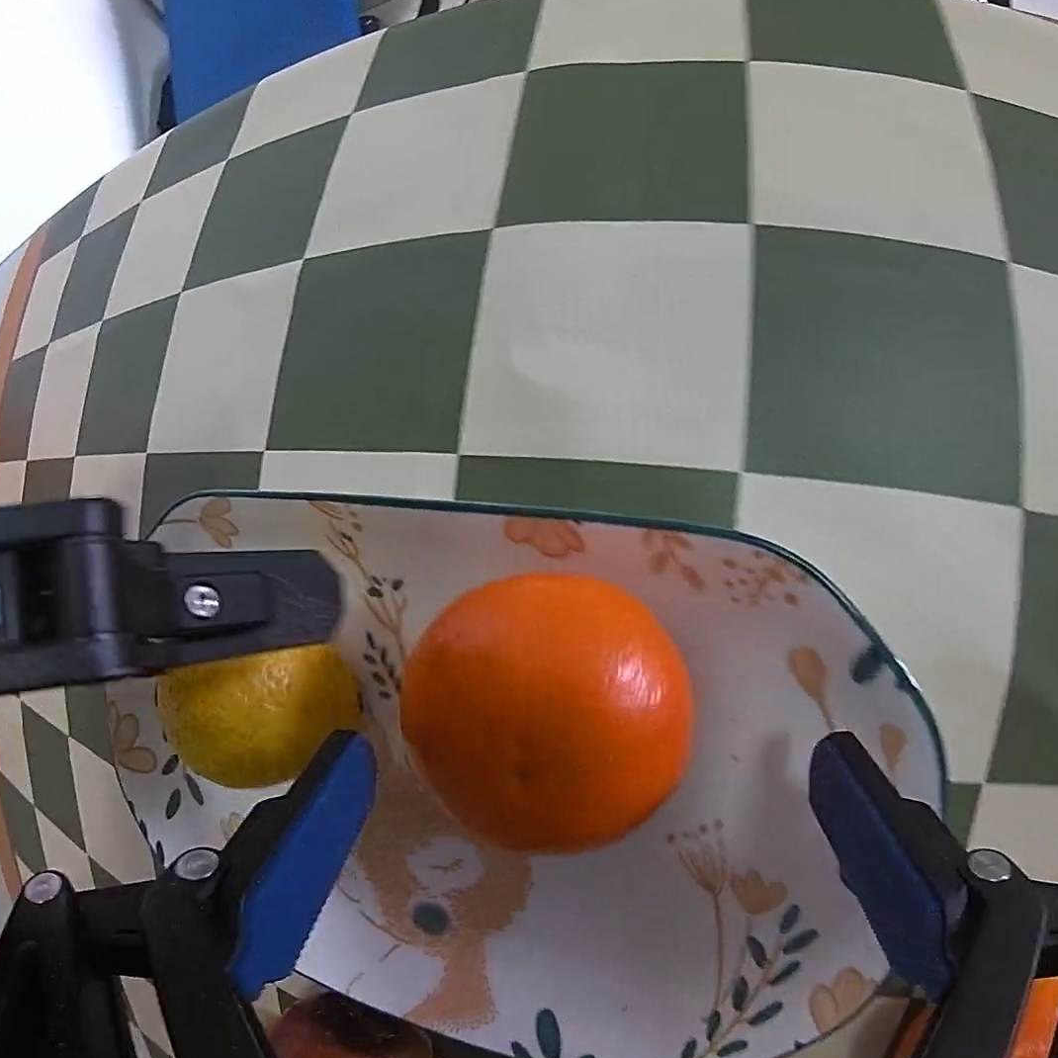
Where the orange @ (546, 710) is the reference, is the yellow citrus right or left of it in the photo?
left
Which way across the photo must the plate @ (792, 592) be dragged so that it reaches the yellow citrus? Answer right or left.
left
Quick check: is the orange @ (546, 710) less than 10 cm wide? Write 1 for yes and 0 for no.
1
